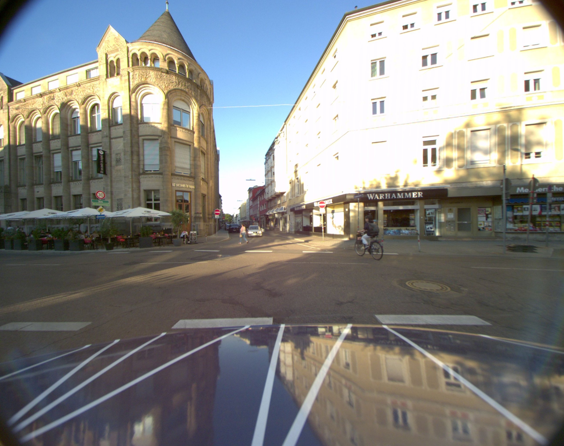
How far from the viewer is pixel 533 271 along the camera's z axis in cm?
610

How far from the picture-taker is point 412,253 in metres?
10.1

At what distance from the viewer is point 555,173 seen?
485 inches

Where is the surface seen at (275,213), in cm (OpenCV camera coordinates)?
(-137, -229, 3715)

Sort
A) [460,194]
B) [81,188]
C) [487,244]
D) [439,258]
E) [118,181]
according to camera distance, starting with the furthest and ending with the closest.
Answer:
[81,188] → [118,181] → [460,194] → [487,244] → [439,258]

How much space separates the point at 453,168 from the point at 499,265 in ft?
30.6

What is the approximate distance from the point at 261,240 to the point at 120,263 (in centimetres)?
1176

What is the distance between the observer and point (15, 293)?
5.39 meters

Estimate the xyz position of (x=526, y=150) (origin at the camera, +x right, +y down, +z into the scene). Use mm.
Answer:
(15756, -4831, 12815)

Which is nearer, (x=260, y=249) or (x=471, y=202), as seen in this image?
(x=260, y=249)

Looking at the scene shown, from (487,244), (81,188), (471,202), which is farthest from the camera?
(81,188)

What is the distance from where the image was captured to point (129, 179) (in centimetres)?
2090

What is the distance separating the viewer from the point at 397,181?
14611 mm

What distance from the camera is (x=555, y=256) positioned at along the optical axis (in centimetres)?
886

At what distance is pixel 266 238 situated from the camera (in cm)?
2152

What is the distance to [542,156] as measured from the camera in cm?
1265

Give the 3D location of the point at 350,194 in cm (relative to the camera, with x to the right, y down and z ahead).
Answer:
(527, -237, 1546)

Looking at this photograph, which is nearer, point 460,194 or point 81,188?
point 460,194

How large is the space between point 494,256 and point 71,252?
2454cm

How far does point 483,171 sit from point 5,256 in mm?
32148

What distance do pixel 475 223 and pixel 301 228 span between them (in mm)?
16256

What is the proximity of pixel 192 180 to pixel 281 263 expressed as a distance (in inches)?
778

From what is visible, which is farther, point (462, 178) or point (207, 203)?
point (207, 203)
